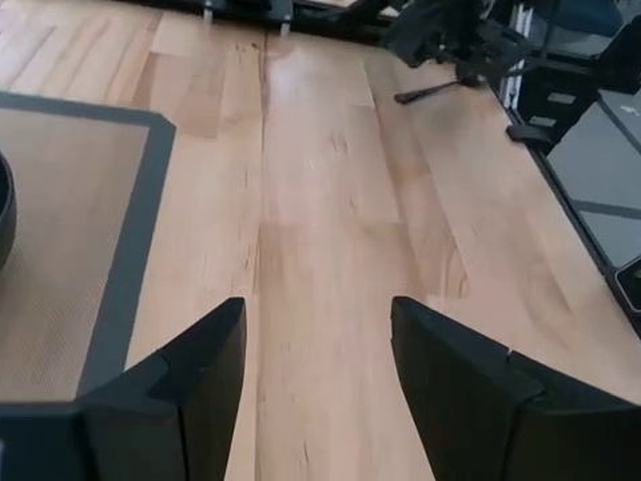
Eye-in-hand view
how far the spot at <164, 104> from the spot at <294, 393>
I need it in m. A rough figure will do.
Close to 0.33 m.
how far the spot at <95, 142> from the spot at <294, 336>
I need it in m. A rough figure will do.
Close to 0.26 m.
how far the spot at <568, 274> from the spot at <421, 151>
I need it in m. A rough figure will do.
Close to 0.20 m.
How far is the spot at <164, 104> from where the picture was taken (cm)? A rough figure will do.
Somewhere near 45 cm.
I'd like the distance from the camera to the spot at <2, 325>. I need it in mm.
About 260 mm from the camera.
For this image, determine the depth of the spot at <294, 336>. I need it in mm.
Close to 314 mm.
